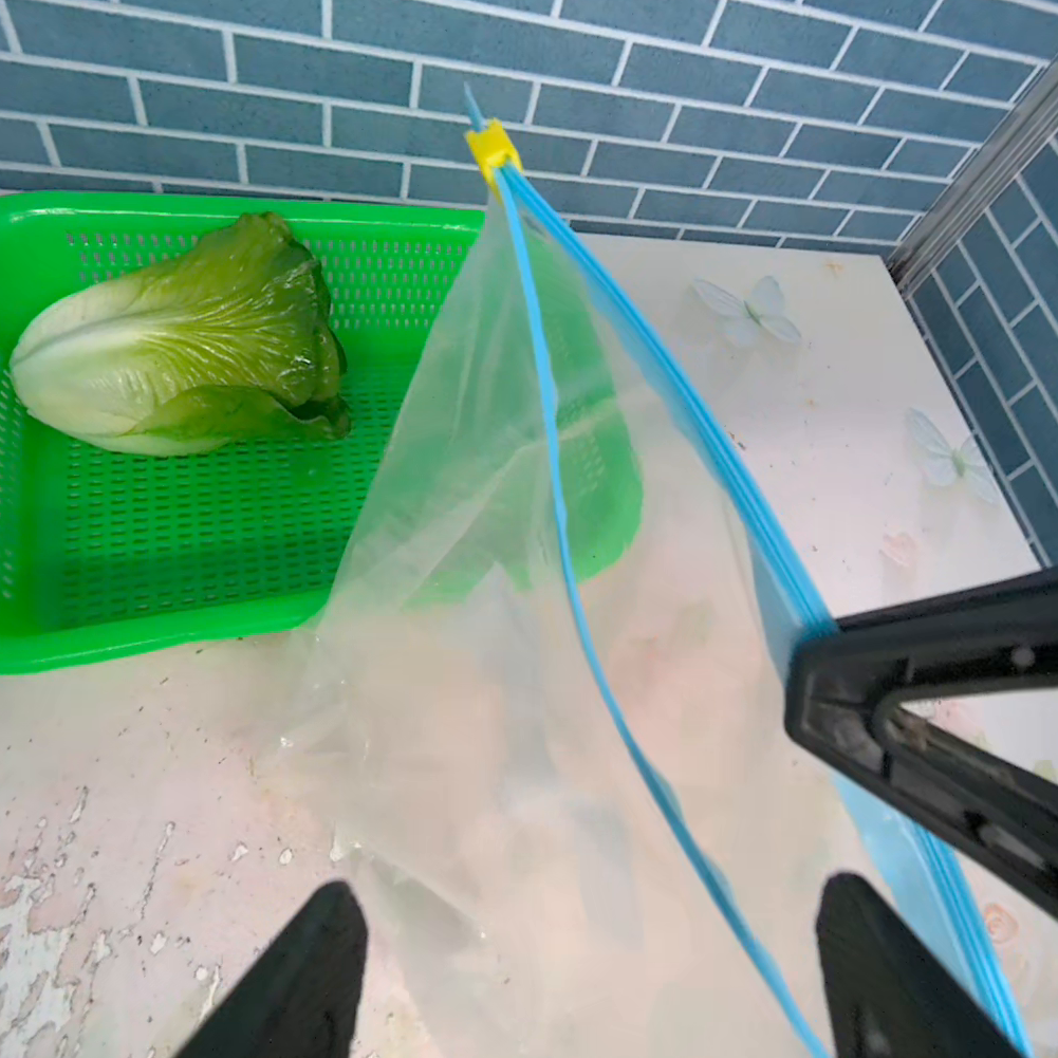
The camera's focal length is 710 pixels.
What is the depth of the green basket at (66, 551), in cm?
39.8
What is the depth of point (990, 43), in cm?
61.6
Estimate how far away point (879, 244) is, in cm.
81.0
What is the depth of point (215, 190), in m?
0.56
